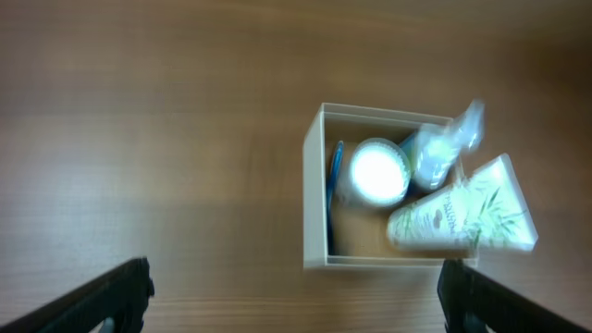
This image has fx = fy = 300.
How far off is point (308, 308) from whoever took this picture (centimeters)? approx. 38.8 centimeters
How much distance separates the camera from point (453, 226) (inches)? approx. 12.5 inches
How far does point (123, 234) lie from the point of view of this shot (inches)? approx. 14.9 inches
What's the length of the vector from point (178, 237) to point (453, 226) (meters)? approx. 0.328 meters
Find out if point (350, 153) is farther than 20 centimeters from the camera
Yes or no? yes
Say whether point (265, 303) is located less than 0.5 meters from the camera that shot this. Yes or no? yes
